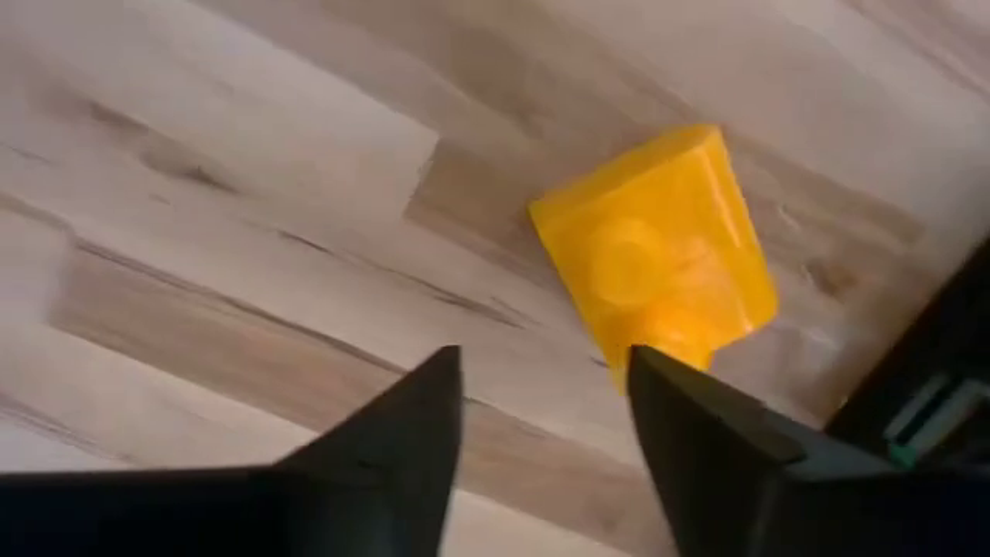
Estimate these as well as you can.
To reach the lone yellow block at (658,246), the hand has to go right.
